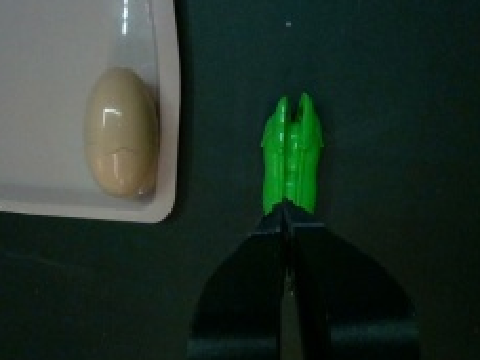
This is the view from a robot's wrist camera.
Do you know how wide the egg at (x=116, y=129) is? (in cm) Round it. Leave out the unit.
4
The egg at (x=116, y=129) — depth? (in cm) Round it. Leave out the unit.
19
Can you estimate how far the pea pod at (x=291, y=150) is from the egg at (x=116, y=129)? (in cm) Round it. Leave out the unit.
11
